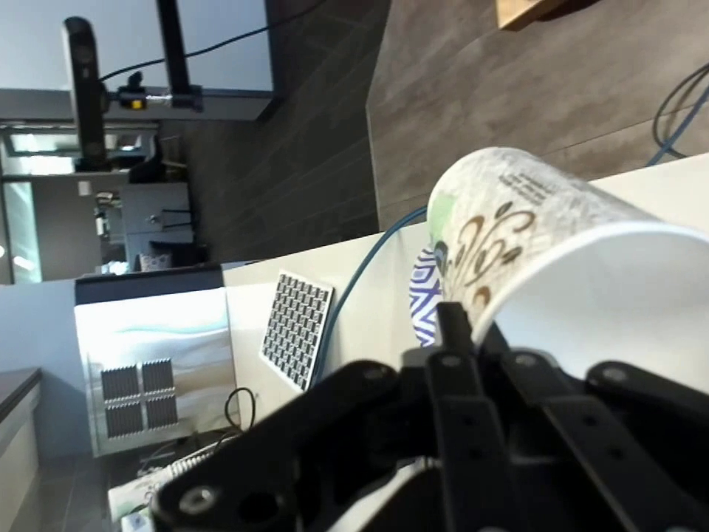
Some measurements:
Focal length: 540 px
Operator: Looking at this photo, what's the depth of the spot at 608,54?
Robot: 131.2 cm.
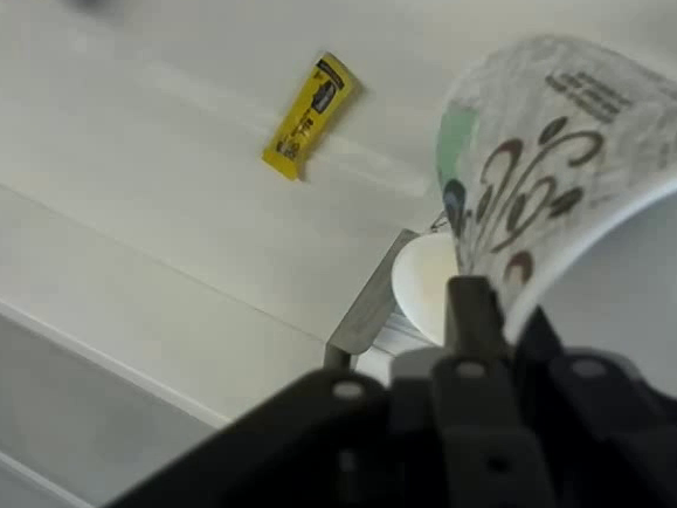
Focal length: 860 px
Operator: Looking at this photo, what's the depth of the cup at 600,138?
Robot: 15.6 cm.
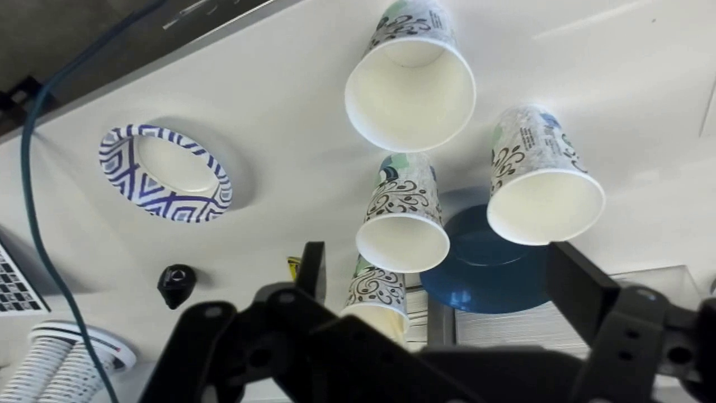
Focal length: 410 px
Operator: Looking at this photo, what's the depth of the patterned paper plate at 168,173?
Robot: 53.9 cm.
